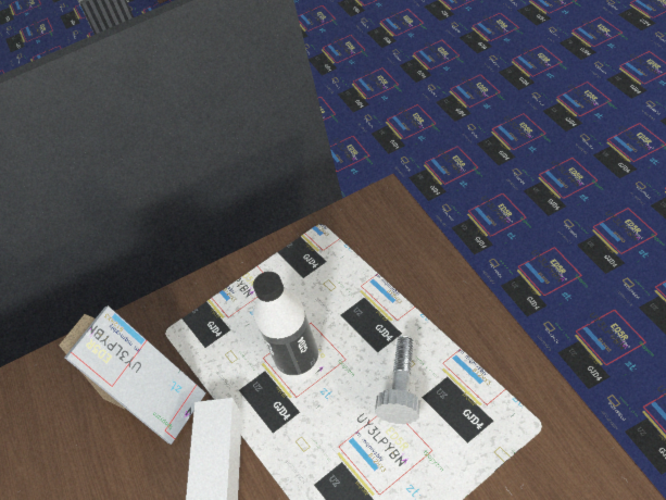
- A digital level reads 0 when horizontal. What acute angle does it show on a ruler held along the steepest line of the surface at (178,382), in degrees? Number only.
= 58
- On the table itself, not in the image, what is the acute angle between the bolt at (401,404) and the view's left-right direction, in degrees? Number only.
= 81
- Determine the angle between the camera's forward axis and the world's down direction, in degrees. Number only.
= 40
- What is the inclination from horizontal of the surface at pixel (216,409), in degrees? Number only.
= 0
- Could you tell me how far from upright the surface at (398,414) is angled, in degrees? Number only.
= 0
